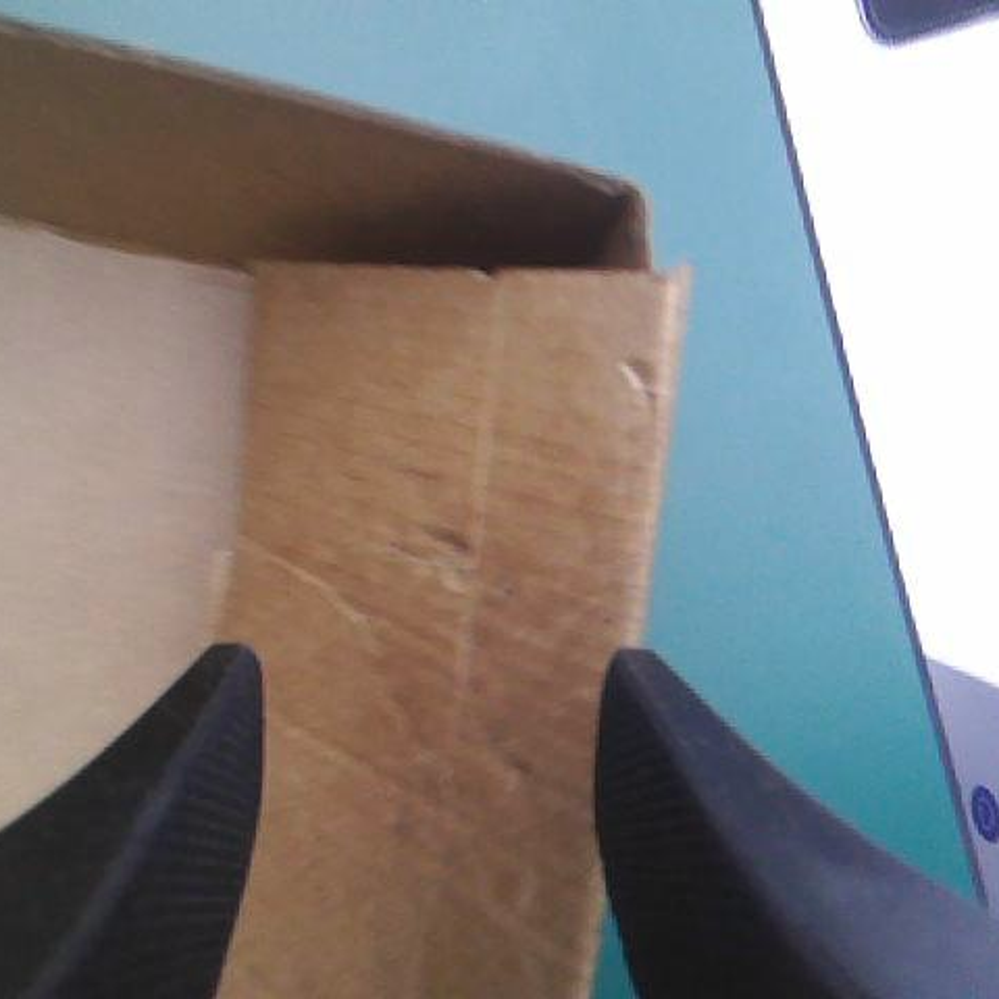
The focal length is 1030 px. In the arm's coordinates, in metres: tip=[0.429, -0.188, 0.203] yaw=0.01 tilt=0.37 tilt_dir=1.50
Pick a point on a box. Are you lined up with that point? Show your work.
Box: at (155, 354)
Going straight down, the gripper lands at: (404, 585)
Gap right in the picture ≈ -0.058 m
Gap up in the picture ≈ 0.055 m
Picture right, in the arm's axes = (cos(yaw), sin(yaw)) = (cos(0.01), sin(0.01)) = (1.000, 0.010)
Picture up, in the arm's axes = (-sin(yaw), cos(yaw)) = (-0.010, 1.000)
Move = gap right × picture right + gap up × picture up = -0.058 × (1.000, 0.010) + 0.055 × (-0.010, 1.000) = (-0.059, 0.054) m
Goal = tip + move = (0.429, -0.188) + (-0.059, 0.054) = (0.370, -0.134) m
Length of the move = √((-0.059)² + 0.054²) = 0.080 m
Lined up (within 0.02 m)? 0.080 ≥ 0.02, so no
